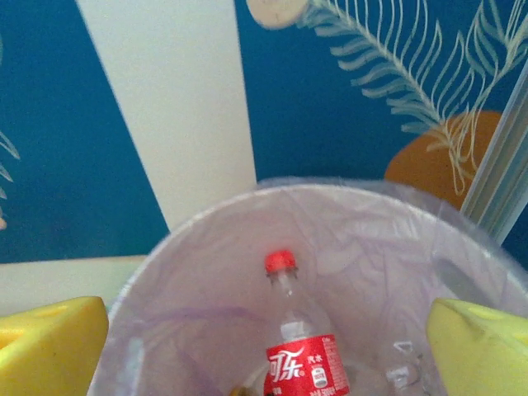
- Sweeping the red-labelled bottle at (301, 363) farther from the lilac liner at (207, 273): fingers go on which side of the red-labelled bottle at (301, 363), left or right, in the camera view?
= left
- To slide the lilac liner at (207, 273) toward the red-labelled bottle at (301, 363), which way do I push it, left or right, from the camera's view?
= right
